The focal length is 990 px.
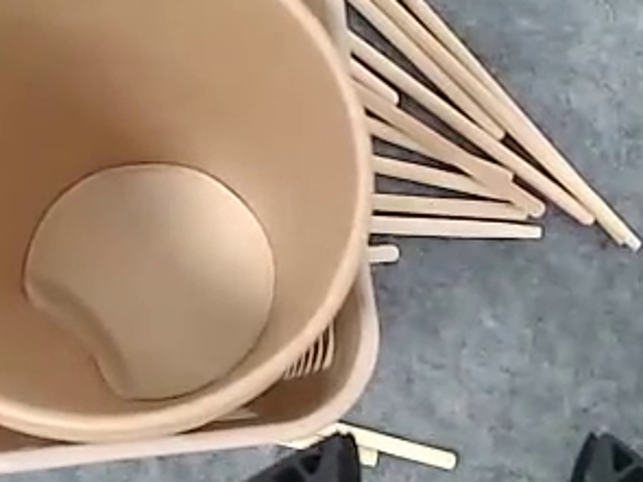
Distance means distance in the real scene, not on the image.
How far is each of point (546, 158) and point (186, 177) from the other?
0.517 ft

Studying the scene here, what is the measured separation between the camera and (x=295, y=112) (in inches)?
6.68

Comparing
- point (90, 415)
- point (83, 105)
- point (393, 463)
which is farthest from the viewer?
point (393, 463)

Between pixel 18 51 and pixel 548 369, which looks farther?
pixel 548 369

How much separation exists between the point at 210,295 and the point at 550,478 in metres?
0.158

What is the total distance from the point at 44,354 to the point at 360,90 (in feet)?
0.583

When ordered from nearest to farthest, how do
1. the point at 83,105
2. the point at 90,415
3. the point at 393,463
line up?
the point at 90,415 → the point at 83,105 → the point at 393,463

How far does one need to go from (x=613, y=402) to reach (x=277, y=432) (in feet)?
0.673

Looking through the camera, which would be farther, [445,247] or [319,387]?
[445,247]

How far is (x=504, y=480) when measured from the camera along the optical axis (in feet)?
1.049

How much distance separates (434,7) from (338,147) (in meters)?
0.208

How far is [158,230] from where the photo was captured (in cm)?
22.3

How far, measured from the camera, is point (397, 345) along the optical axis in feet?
1.065

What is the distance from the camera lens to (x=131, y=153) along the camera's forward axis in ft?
0.721

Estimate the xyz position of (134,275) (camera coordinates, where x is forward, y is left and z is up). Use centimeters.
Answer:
(22.1, 4.1, -0.8)

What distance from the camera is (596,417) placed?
32.8 cm

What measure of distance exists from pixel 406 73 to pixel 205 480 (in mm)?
151

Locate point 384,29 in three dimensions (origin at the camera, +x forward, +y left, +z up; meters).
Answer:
(0.343, -0.022, 0.072)

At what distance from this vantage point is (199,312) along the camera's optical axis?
219 millimetres

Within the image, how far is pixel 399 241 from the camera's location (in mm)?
332

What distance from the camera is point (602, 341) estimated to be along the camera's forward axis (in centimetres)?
33.3

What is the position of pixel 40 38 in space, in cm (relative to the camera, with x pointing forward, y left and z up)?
(16.9, 4.5, 3.3)

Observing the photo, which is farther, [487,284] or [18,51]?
[487,284]
